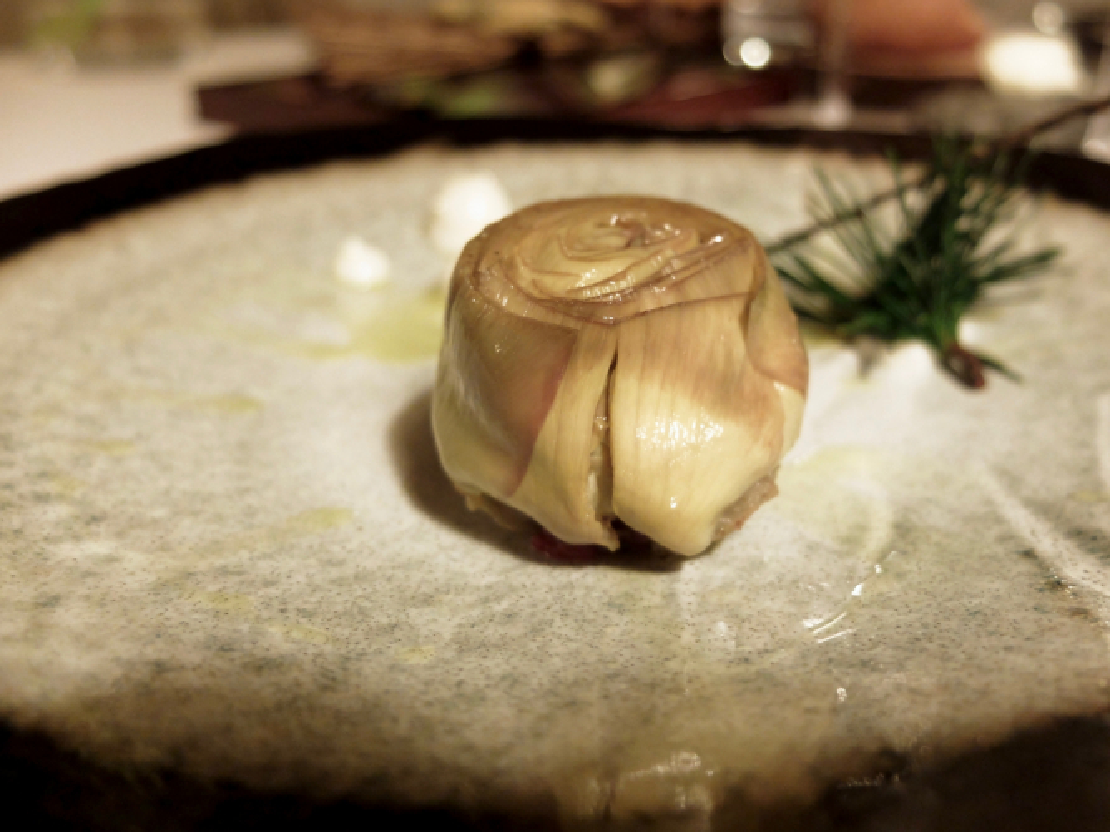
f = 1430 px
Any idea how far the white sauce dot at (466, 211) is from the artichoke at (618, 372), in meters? I get 0.088 meters.
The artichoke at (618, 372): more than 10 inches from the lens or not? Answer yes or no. No
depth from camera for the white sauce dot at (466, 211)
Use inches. Close to 10.5 inches.
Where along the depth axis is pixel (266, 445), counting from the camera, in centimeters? Maybe 21.6 centimeters.
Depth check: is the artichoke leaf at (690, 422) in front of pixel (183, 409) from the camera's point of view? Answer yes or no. Yes
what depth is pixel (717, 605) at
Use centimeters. Estimated at 18.6 centimeters.
